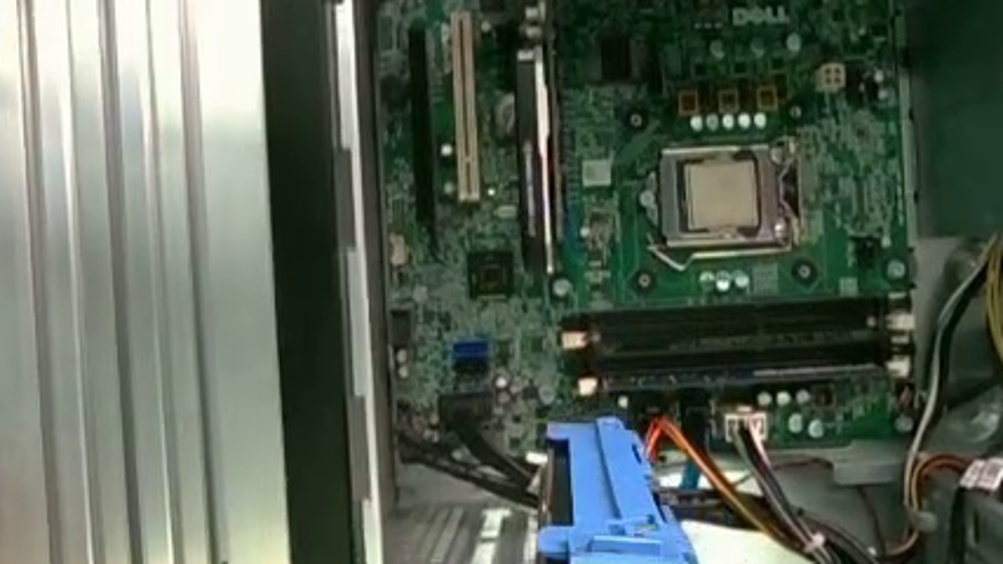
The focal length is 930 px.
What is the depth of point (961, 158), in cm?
39.4
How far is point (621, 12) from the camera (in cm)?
43.5
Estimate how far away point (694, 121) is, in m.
0.43
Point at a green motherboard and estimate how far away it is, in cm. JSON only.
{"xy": [642, 177], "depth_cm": 43.5}
